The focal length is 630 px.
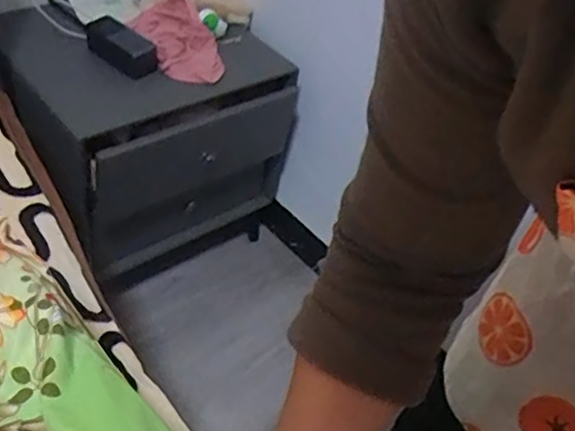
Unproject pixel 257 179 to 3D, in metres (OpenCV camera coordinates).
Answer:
(-0.065, -0.077, 1.348)

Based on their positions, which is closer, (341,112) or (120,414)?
(120,414)

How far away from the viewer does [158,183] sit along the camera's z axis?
3.647ft

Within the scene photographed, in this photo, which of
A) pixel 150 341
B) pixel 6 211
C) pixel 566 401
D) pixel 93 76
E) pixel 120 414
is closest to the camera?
pixel 120 414

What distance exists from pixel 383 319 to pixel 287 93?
0.870 meters

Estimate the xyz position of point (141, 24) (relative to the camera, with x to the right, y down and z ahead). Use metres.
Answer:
(-0.263, -0.344, 1.128)

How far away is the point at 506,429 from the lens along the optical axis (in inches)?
25.01

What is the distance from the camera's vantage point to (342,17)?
150.7 cm

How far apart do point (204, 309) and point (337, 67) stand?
25.34 inches

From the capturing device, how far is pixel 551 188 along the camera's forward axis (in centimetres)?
26.2

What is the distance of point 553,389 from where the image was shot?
23.54 inches

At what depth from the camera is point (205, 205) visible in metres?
1.264

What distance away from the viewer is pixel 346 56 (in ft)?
4.986

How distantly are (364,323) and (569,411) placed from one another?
31.0cm

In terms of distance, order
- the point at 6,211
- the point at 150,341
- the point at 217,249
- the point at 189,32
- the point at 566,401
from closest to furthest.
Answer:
the point at 566,401 < the point at 6,211 < the point at 189,32 < the point at 150,341 < the point at 217,249

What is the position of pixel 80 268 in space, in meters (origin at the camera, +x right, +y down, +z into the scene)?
(-0.243, 0.063, 0.730)

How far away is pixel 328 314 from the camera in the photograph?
40.0 centimetres

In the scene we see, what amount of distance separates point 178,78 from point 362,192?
30.15 inches

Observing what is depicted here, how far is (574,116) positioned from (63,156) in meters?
0.837

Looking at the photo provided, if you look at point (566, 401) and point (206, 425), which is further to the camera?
point (206, 425)

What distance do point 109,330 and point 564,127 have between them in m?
0.571

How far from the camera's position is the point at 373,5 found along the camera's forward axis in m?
1.568

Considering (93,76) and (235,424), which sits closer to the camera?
(93,76)
